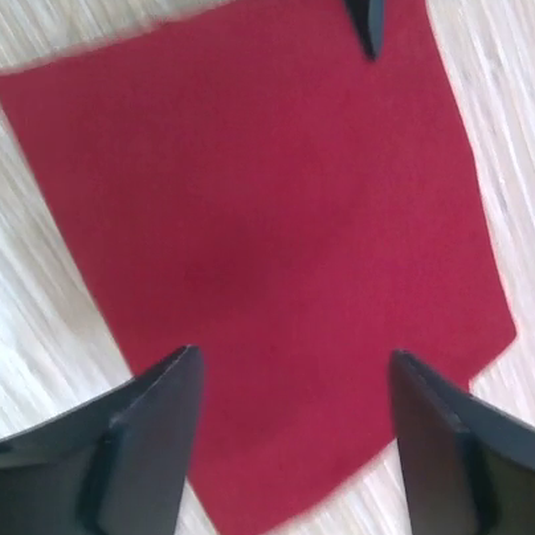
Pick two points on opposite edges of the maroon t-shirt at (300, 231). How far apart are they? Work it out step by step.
Physical span: about 22.9 cm
Opposite edges: (197, 15), (388, 414)
Span in pixels = sqrt((388 - 197)^2 + (414 - 15)^2) = 442 px
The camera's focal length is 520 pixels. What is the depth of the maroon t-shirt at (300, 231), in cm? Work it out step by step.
Depth = focal length * physical span / span in pixels = 520 * 22.9 / 442 = 26.9 cm
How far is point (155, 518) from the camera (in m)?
0.104
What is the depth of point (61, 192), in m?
0.219
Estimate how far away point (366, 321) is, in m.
0.286
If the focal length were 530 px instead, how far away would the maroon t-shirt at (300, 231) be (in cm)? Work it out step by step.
Depth = focal length * physical span / span in pixels = 530 * 22.9 / 442 = 27.5 cm
